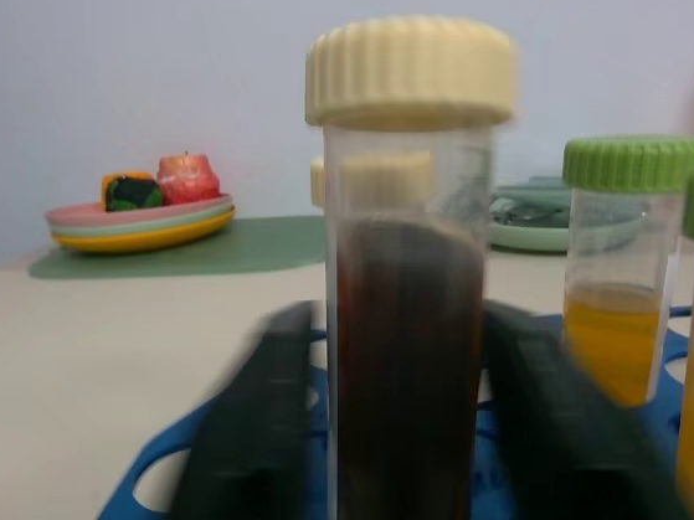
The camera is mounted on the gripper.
How distant is point (x=666, y=165) from point (x=596, y=161)? (Unit: centimetres) Just the number.
1.5
Where along the depth axis is point (x=384, y=142), counting from the camera? (Unit: centimetres) Just the number.
7.6
What's the depth to point (x=587, y=225)? (Unit: centimetres) Just the number.
13.1
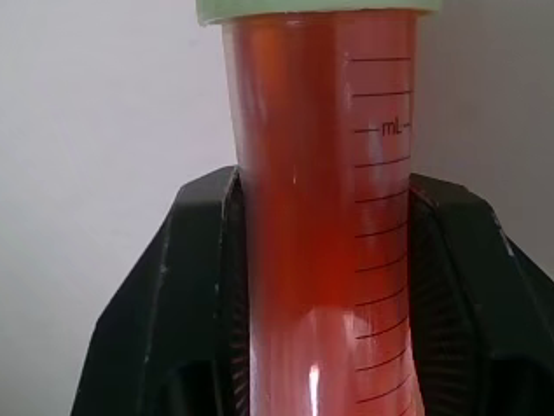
How distant is the red tube at pixel (x=327, y=219) from point (x=331, y=254)? (Unit: centimetres) Just the number.
0.5
Where along the depth axis is the red tube at pixel (x=327, y=219), counting from the camera? (Unit: centimetres) Just the number.
8.5
What's the depth to point (x=200, y=322)? (Unit: centimetres) Just the number.
6.7
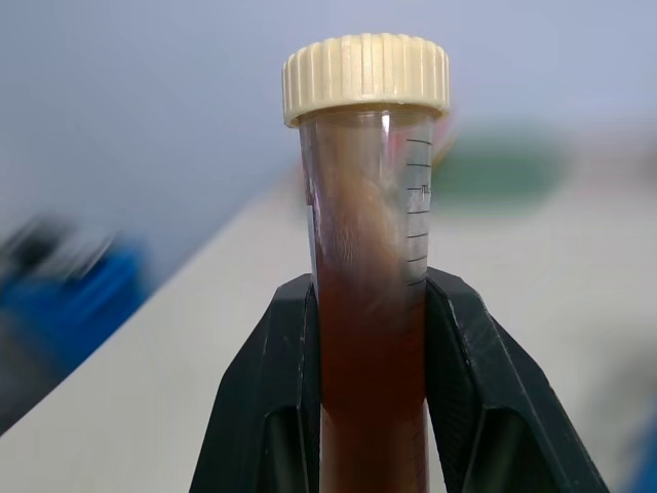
How distant is point (x=311, y=361) from point (x=437, y=346)? (Unit: centimetres) Just the number.
2.3
Where along the depth axis is the tube at pixel (x=372, y=338), counting from the camera? (Unit: centimetres) Just the number.
7.7
What's the depth to point (x=313, y=61)? (Unit: centimetres) Just the number.
6.9
